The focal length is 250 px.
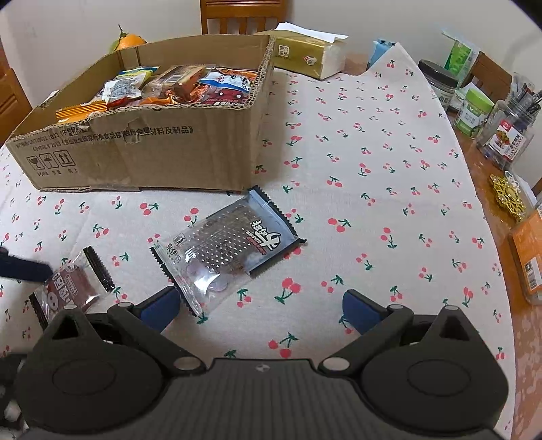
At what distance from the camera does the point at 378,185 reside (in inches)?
8.10

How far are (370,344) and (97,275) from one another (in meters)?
0.175

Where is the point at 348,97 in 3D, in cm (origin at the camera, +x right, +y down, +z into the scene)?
(12.0, -18.6, 29.9)

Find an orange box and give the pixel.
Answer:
[528,257]

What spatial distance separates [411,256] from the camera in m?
0.168

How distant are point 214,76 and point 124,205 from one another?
0.194 meters

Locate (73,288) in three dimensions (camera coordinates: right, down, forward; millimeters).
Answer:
(-139, 41, 144)

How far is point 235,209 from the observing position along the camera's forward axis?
0.184 metres

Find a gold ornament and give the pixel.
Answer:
[508,196]

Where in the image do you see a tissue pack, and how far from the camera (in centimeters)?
[308,54], 30.1 centimeters

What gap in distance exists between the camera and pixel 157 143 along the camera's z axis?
0.152 m

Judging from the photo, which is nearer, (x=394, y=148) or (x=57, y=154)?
(x=57, y=154)

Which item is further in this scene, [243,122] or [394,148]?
[394,148]

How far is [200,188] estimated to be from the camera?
18.9 cm

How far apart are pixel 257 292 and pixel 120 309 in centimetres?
8.8

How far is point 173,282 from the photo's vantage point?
0.154 m

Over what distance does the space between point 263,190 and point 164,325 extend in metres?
0.122

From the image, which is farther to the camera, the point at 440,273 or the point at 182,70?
the point at 182,70

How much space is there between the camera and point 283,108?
0.271 metres

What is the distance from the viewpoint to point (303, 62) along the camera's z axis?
0.317 meters
